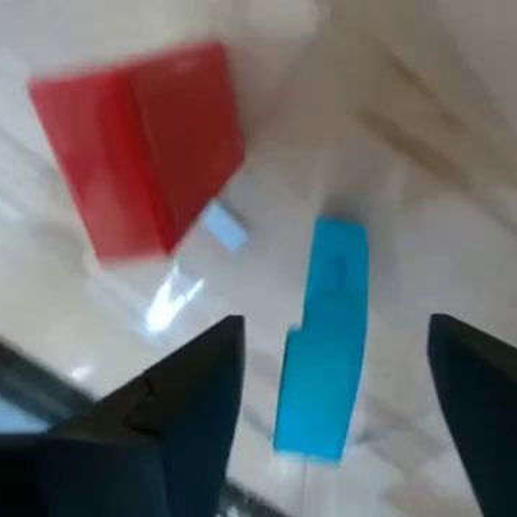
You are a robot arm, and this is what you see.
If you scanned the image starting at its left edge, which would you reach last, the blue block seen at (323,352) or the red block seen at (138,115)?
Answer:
the blue block
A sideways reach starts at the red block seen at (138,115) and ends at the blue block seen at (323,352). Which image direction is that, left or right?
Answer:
right
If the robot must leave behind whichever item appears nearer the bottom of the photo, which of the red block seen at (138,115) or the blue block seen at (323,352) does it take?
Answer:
the red block
